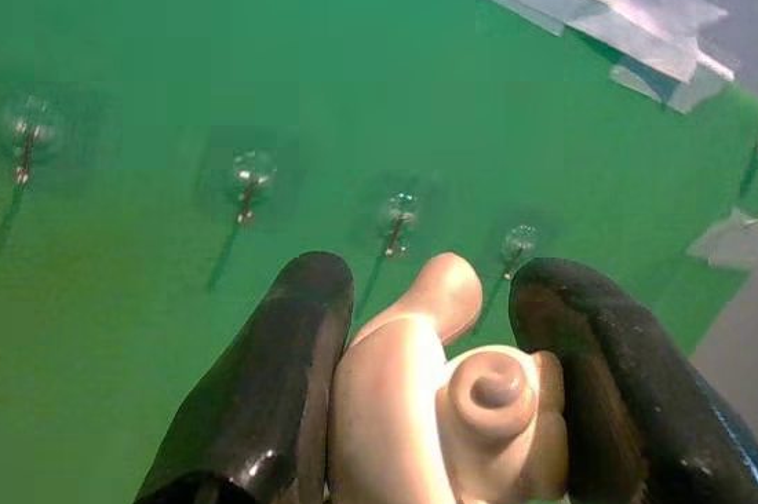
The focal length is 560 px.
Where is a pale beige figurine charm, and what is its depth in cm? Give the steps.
Position in the image: (434, 428)
Endpoints: (332, 409), (561, 409)
Apparent size = 561 - 332 = 229 px
Real size ≈ 3.0 cm
Depth = focal length × real size / apparent size = 560 × 3.0 / 229 = 7.3 cm
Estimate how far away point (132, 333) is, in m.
0.316
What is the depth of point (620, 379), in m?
0.063
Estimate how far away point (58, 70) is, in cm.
24.7
